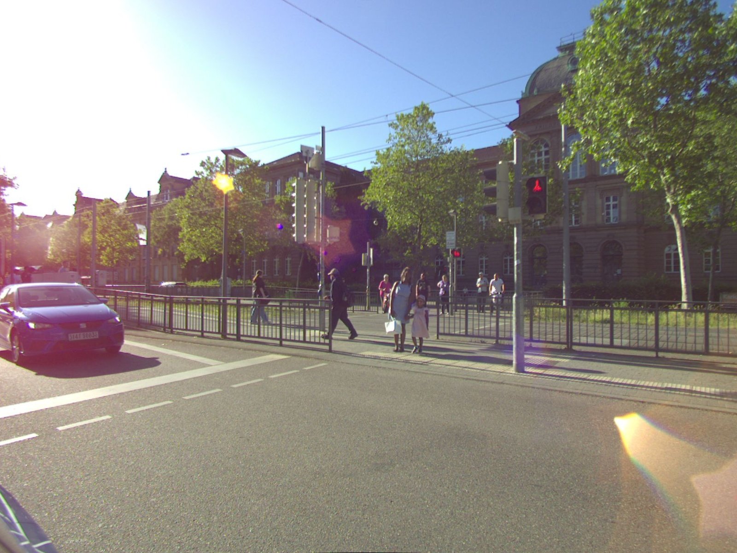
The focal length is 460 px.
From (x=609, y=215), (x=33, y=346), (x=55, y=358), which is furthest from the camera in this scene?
(x=609, y=215)

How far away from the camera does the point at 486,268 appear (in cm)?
6019

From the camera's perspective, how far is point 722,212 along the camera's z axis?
22.1 meters

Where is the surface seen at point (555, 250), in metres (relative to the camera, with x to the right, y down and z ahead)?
(19.34, -2.58, 47.47)

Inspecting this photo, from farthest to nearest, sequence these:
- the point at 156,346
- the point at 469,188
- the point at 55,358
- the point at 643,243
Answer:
the point at 643,243 > the point at 469,188 > the point at 156,346 > the point at 55,358

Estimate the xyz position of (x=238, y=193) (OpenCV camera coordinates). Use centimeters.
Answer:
(-1330, -829, 4714)

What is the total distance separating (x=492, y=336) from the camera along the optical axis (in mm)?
11875

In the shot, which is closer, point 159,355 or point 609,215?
point 159,355

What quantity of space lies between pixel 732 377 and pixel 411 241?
104 feet

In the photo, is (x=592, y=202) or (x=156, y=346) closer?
(x=156, y=346)

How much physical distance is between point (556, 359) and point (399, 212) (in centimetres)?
2412

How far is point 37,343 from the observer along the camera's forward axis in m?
8.15

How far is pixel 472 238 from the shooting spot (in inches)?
1335

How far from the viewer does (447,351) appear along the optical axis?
912 centimetres

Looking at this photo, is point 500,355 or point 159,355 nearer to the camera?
point 500,355

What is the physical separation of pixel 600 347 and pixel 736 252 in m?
42.8

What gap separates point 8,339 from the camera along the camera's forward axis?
853cm

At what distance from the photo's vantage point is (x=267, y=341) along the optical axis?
36.0 ft

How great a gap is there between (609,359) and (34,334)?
10.1 m

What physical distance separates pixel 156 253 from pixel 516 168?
8033 cm

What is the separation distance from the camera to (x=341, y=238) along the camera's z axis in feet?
40.4

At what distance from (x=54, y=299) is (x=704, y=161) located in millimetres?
19195

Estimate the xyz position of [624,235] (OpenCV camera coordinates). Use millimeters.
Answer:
(24382, -3774, 43742)
